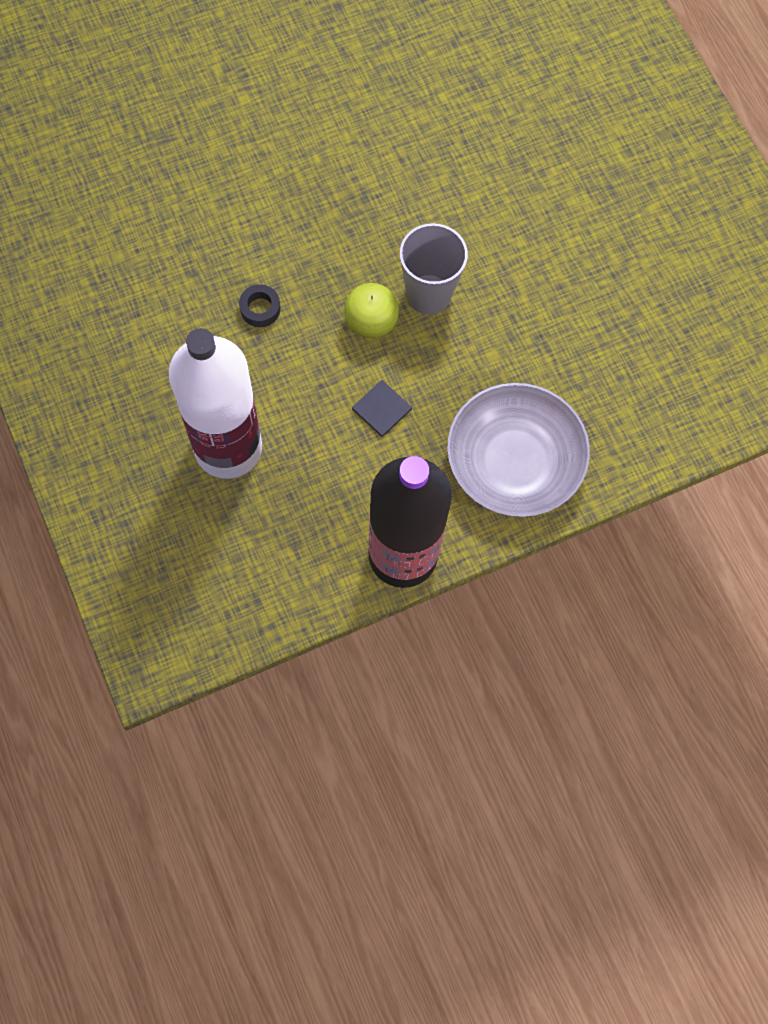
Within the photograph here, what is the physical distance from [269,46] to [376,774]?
1.255 metres

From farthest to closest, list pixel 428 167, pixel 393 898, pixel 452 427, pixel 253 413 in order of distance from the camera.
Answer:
pixel 393 898
pixel 428 167
pixel 452 427
pixel 253 413

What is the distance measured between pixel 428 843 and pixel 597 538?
26.16 inches

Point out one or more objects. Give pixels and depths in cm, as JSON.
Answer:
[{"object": "tile", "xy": [382, 408], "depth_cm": 163.6}]

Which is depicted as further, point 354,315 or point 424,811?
point 424,811

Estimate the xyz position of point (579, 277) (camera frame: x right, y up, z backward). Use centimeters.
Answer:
(26.6, 31.9, -171.0)

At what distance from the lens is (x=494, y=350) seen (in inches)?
65.90

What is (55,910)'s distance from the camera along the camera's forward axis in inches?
86.95

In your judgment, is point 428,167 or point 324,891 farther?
point 324,891

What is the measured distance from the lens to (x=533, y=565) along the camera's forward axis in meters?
2.423

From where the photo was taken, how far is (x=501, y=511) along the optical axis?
61.55 inches

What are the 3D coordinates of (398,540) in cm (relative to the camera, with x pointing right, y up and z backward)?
(1.6, -3.1, -138.1)

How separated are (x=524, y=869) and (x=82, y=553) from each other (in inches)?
43.01

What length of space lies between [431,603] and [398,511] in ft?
3.546

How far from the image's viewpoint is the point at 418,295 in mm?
1630

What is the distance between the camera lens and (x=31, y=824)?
2252mm

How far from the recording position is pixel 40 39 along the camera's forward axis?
71.21 inches

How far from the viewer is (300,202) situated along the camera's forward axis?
1736 mm
